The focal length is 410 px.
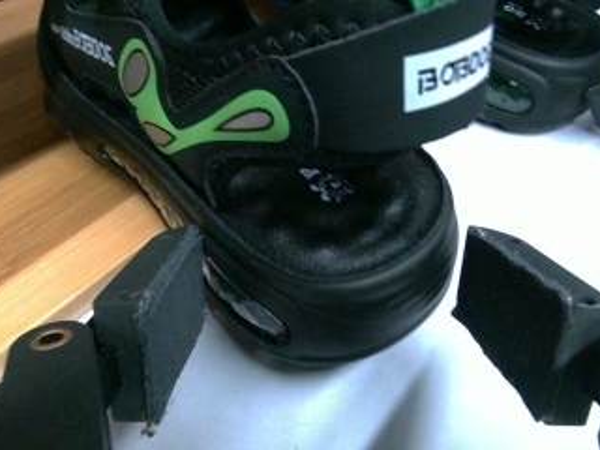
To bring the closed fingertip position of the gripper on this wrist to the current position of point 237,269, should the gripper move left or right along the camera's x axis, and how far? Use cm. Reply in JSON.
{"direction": "left", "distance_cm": 2.3}

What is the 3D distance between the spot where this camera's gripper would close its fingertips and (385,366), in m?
0.036

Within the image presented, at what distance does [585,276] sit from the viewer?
13.5cm

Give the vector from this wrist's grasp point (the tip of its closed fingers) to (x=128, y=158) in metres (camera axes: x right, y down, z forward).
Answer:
(-0.061, -0.028, 0.010)

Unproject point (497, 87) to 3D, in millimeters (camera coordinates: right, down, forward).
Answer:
(84, -58, 172)

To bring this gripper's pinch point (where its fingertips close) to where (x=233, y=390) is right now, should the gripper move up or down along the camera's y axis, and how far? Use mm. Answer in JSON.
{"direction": "down", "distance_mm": 38}

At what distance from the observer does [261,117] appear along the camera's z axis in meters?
0.079

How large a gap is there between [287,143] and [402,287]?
43mm

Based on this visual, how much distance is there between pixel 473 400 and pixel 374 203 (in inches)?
2.40

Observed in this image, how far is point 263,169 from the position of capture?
11.2 cm

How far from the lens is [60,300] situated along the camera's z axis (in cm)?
11.6

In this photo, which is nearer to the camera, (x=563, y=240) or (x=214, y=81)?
(x=214, y=81)

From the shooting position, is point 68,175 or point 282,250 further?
point 68,175

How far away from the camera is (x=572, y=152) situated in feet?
0.565

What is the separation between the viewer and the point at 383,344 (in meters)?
0.102

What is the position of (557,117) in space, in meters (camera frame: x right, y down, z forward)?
(0.108, -0.045, 0.170)

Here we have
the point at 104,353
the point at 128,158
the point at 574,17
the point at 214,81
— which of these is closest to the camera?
the point at 104,353

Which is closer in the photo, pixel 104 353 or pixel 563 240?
pixel 104 353

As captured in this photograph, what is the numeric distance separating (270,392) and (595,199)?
0.463ft

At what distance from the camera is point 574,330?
0.211 ft

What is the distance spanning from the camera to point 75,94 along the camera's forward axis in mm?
127

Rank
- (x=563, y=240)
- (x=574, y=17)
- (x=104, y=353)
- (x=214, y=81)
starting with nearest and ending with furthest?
(x=104, y=353) → (x=214, y=81) → (x=563, y=240) → (x=574, y=17)

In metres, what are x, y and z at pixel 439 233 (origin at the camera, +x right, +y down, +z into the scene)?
(0.031, 0.002, 0.091)

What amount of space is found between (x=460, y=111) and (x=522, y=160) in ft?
0.372

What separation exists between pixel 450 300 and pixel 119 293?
100 millimetres

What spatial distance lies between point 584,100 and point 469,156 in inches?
2.08

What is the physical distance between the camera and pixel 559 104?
16.7cm
